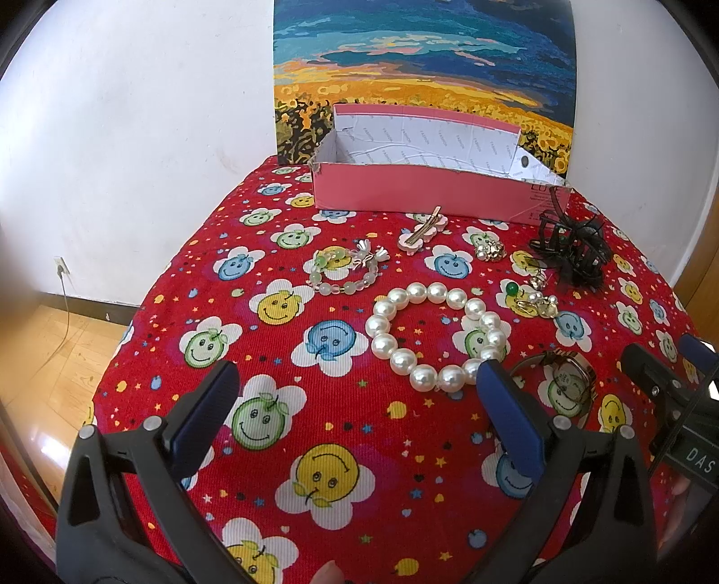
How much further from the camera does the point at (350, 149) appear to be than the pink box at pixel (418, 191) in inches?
5.0

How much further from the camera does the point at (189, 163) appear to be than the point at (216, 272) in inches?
9.4

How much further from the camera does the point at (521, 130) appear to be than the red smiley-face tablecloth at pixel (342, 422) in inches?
8.2

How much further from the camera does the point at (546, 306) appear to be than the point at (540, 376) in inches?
1.3

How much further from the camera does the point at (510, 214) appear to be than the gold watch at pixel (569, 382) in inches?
4.9

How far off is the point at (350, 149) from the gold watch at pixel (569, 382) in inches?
14.7

